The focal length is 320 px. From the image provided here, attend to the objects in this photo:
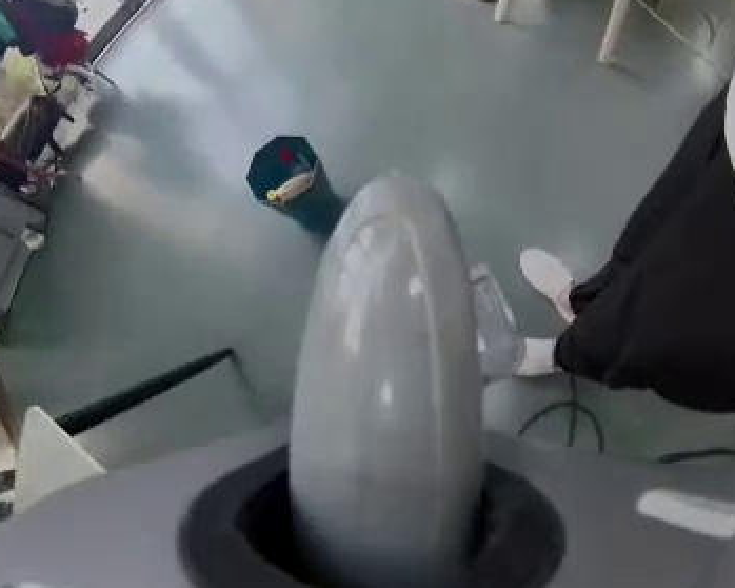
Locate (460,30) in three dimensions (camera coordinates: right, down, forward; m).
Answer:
(0.418, -1.117, 1.081)

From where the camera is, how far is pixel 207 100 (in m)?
1.289

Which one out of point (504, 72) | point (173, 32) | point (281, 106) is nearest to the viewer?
point (504, 72)

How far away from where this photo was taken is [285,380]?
1.058 metres

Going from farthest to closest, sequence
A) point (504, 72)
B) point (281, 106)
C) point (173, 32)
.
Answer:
1. point (173, 32)
2. point (281, 106)
3. point (504, 72)

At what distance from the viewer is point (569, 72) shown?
3.195ft

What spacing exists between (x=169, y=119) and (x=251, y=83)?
50.3cm

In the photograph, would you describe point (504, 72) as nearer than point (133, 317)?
Yes

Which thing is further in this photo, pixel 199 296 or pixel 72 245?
pixel 72 245

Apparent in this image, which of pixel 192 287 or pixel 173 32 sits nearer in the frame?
pixel 192 287

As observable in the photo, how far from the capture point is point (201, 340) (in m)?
1.136

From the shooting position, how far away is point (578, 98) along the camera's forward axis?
37.80 inches

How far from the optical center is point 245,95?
124.3cm

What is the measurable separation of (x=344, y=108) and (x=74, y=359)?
5.912ft

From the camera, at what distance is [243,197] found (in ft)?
3.853

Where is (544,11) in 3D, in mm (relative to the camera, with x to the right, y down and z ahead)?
(828, -1243, 1018)

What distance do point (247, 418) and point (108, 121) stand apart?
195.7 cm

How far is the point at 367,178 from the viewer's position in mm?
1081

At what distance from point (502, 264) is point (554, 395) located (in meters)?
0.439

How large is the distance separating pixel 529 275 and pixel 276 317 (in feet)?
2.753

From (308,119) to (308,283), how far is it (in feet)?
2.226

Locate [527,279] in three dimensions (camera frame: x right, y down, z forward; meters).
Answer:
(0.494, -0.039, 0.933)

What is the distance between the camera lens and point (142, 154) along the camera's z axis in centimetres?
133.2
